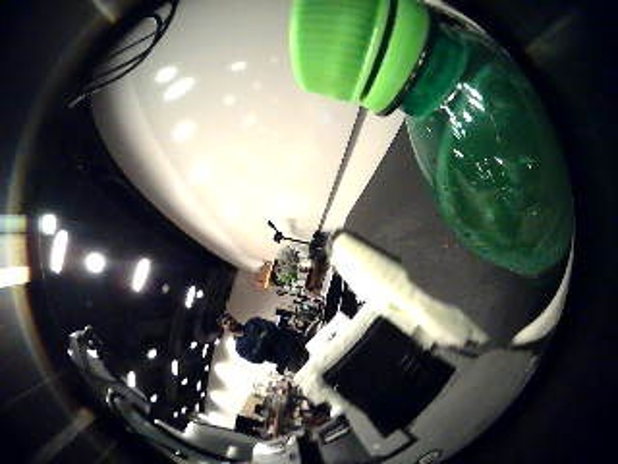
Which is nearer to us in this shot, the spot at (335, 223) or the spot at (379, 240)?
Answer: spot at (379, 240)
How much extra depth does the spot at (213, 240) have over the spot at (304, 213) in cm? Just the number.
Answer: 186.7
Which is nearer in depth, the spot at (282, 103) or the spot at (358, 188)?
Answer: spot at (282, 103)
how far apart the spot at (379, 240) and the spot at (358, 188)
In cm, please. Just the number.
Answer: 41.9
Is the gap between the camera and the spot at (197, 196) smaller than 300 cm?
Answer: yes
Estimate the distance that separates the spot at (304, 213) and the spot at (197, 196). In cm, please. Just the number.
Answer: 120.9
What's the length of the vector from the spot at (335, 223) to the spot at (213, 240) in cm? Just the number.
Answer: 303.4
